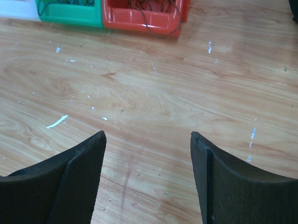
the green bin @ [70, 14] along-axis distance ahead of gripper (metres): 0.240
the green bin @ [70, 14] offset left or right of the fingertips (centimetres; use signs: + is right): -13.2
